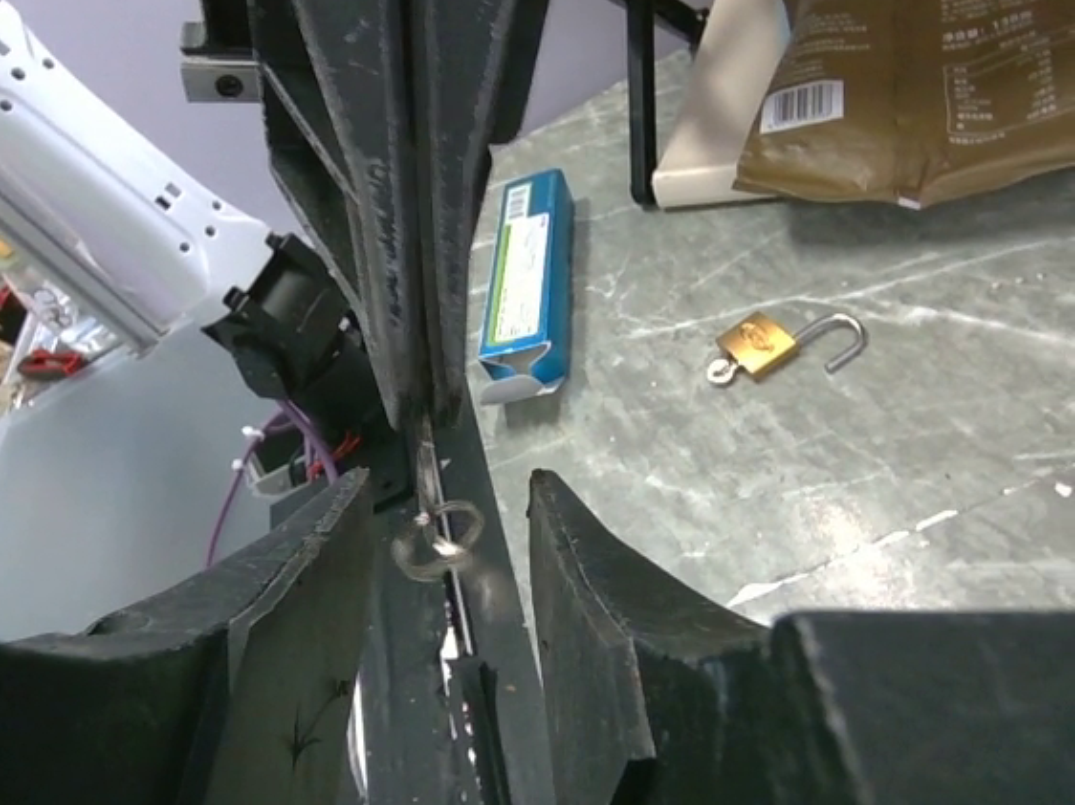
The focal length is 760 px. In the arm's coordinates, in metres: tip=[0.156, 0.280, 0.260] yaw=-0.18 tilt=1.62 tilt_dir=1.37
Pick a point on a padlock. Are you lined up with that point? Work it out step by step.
Padlock: at (758, 347)
Spot straight below the gripper: (449, 485)
Error right in the picture ≈ 0.066 m
Error up in the picture ≈ 0.230 m
Picture right, in the arm's axes = (cos(yaw), sin(yaw)) = (cos(-0.18), sin(-0.18)) = (0.984, -0.179)
Picture up, in the arm's axes = (-sin(yaw), cos(yaw)) = (0.179, 0.984)
Move = error right × picture right + error up × picture up = 0.066 × (0.984, -0.179) + 0.230 × (0.179, 0.984) = (0.106, 0.215) m
Goal = tip + move = (0.156, 0.280) + (0.106, 0.215) = (0.262, 0.495) m
Distance to move = √(0.106² + 0.215²) = 0.240 m
Lined up (within 0.02 m)? 0.240 ≥ 0.02, so no
